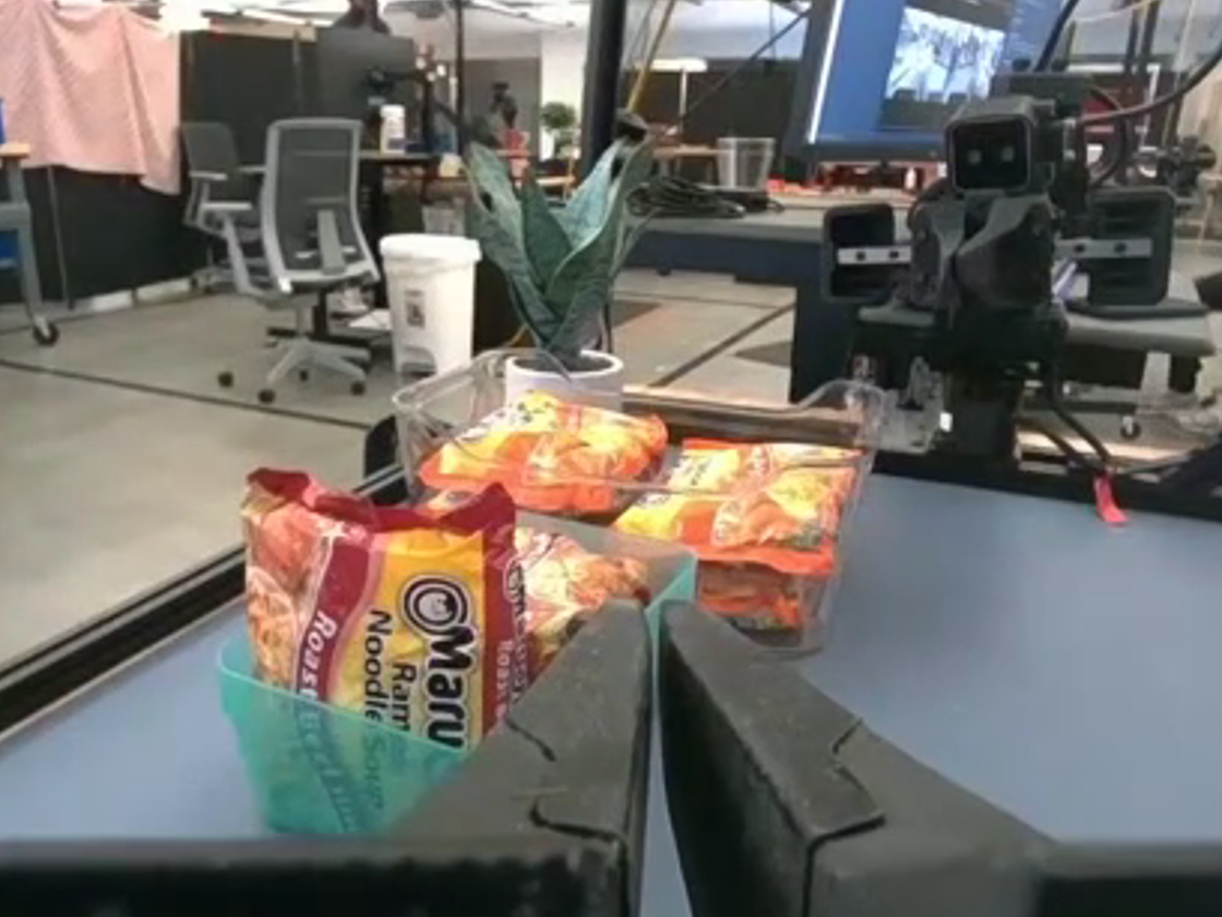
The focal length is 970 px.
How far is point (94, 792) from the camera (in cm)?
37.4
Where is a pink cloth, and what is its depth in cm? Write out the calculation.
Position in the image: (73, 61)
Opposite edges: (47, 162), (68, 8)
Size in the image = sqrt((68 - 47)**2 + (162 - 8)**2) = 155 px
Physical size ~ 81.0 cm
Depth = focal length * physical size / size in the image = 970 * 81.0 / 155 = 506.9 cm
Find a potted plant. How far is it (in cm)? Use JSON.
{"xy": [552, 241], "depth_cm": 71.3}
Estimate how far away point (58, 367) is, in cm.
444.0
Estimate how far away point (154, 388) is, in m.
4.122
